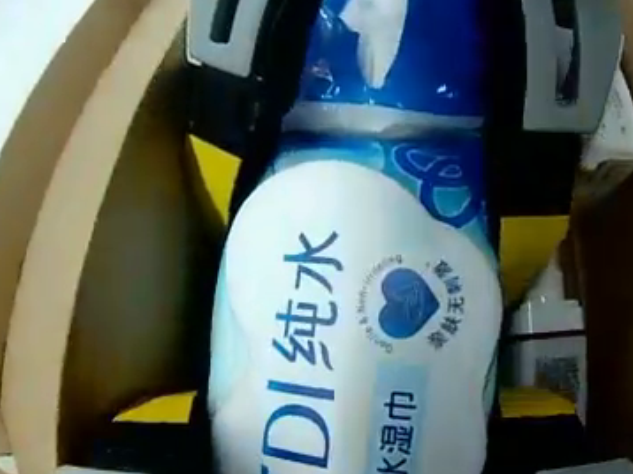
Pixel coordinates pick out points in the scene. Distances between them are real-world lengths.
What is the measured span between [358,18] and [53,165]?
0.192m

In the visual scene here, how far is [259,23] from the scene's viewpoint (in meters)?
0.080

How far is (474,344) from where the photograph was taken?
0.269ft

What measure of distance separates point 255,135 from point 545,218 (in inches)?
3.17

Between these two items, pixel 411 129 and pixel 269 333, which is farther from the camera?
pixel 411 129

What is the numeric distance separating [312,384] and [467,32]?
130 mm

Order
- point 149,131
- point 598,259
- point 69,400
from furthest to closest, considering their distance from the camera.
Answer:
point 598,259 > point 149,131 > point 69,400

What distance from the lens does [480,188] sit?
0.321 ft

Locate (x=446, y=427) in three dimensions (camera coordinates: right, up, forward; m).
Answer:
(0.030, -0.045, 0.077)

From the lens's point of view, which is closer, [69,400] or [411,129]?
[69,400]

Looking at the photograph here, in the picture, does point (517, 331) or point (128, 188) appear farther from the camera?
point (517, 331)

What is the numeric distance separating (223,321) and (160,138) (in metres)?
0.054

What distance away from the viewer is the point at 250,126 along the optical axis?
0.096 metres

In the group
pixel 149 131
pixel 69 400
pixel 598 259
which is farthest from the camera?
pixel 598 259

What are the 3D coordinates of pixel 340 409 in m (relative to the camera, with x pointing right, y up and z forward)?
(0.005, -0.041, 0.083)

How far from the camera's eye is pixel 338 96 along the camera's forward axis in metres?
0.119

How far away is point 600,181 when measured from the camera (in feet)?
0.321

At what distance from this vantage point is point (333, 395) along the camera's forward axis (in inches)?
3.31

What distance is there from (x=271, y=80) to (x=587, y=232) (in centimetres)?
12.8

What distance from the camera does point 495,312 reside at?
8.5cm

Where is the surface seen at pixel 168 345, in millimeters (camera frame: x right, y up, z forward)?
(-44, -32, 101)

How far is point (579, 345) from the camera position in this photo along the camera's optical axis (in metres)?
0.100

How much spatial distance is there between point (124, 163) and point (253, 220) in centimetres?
3.9
